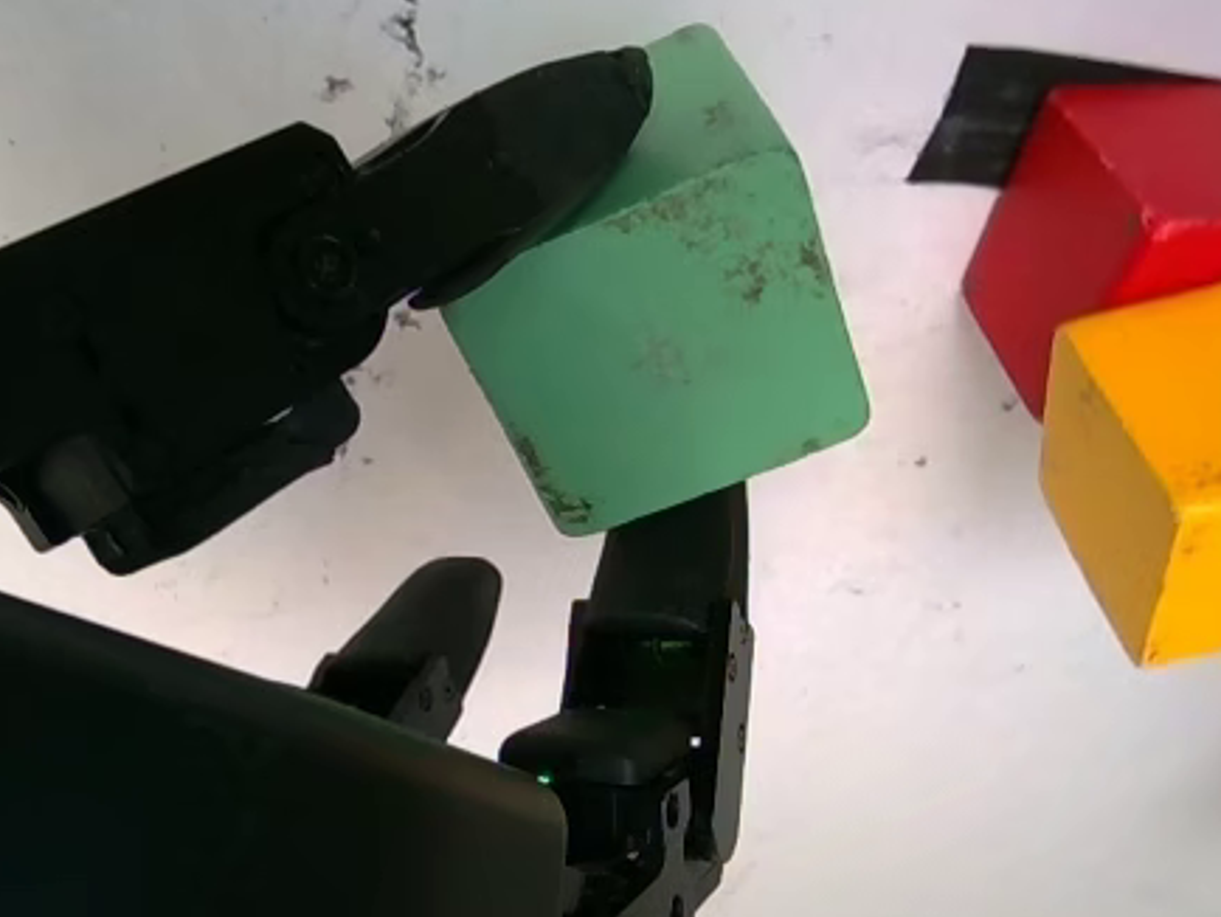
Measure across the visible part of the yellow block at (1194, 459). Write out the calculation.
Actual size ≈ 6.2 cm
Opposite edges: (1194, 293), (1194, 653)
Size in pixels = 653 - 293 = 360 px
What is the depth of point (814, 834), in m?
0.465
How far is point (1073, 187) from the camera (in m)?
0.205
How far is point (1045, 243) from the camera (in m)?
0.214
